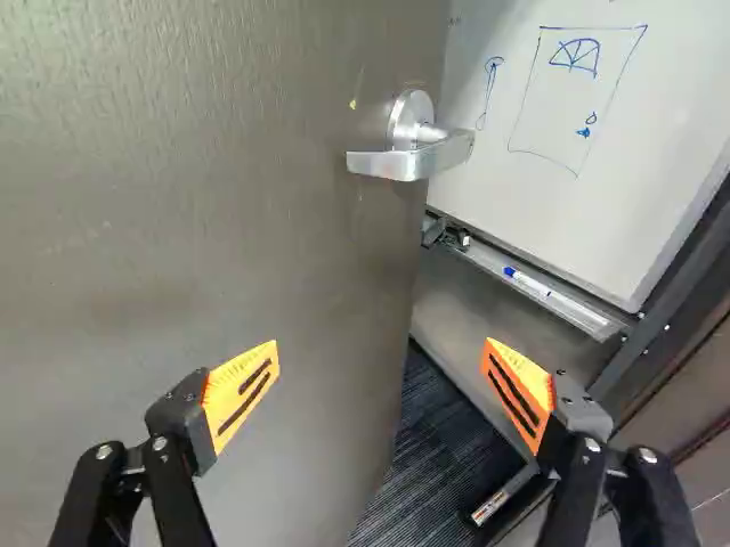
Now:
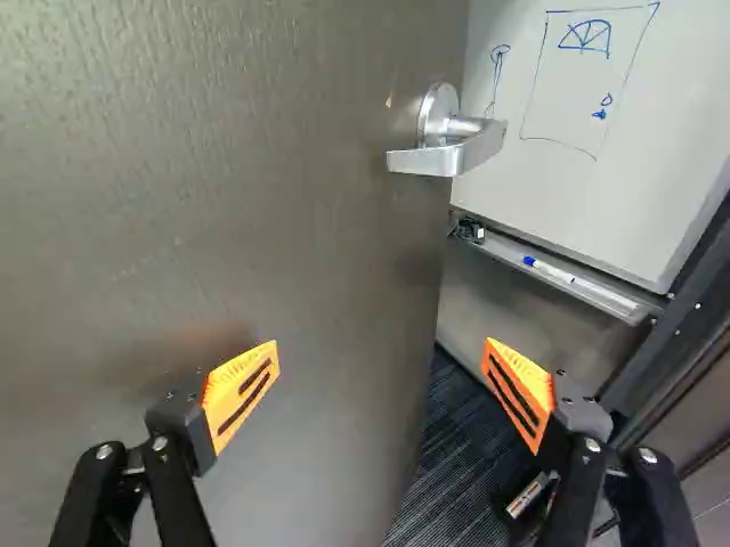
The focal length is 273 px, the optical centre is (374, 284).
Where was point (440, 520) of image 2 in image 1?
[407, 523]
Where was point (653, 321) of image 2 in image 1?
[622, 339]
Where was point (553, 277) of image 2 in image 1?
[531, 289]
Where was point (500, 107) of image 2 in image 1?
[491, 118]
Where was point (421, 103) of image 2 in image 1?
[391, 107]
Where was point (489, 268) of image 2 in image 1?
[475, 276]
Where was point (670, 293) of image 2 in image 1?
[640, 312]
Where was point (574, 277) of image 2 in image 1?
[550, 290]
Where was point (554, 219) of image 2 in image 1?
[536, 232]
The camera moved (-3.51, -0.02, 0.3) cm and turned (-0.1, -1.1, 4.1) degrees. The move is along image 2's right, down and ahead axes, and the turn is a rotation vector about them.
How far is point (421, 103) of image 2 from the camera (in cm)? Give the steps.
In image 1: (391, 107)
Lens distortion: small
With the camera's turn undone = (391, 107) rotated by (0.1, 1.1, -4.1) degrees = (384, 105)
Parallax in x = 384 - 421 = -37 px
Pixels from centre = 384 - 374 = 10 px
Depth = (focal length · move right - pixels from centre · move ahead) / parallax = (273 · (-3.51) - 10 · 0.3) / (-37) = (-958.23 - 3) / (-37) = -961.23 / (-37) = 26.0 cm
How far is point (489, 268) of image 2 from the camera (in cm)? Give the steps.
In image 1: (475, 276)
Lens distortion: small
With the camera's turn undone = (475, 276) rotated by (0.1, 1.1, -4.1) degrees = (480, 268)
Parallax in x = 480 - 489 = -9 px, too small to triangulate
Depth ≈ 100.8 cm
